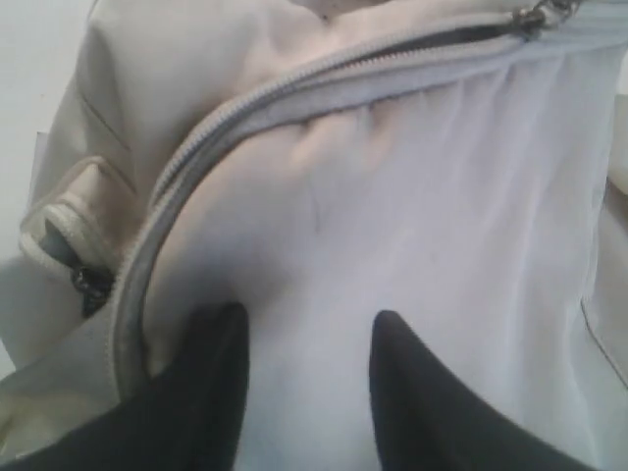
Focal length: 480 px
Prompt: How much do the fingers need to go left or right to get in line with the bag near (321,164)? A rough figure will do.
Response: 3 mm to the right

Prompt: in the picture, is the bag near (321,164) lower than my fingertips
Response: no

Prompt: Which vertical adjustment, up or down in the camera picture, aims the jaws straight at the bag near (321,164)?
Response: up

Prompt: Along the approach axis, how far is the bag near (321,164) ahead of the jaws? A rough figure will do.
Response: 19 mm

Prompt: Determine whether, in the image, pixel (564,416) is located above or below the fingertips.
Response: below

